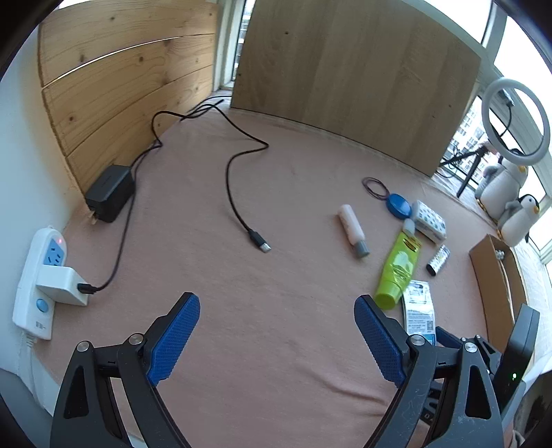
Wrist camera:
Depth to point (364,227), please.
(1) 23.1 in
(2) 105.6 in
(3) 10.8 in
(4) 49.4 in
3
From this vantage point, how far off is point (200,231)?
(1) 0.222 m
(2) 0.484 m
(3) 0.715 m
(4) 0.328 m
1
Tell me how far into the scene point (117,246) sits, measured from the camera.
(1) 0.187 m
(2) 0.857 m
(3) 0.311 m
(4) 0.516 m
1
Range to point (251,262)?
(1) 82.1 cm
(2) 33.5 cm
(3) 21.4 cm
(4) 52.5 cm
3
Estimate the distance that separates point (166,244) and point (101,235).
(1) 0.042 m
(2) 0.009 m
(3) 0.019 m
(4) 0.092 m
4
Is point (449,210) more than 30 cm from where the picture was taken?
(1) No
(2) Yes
2
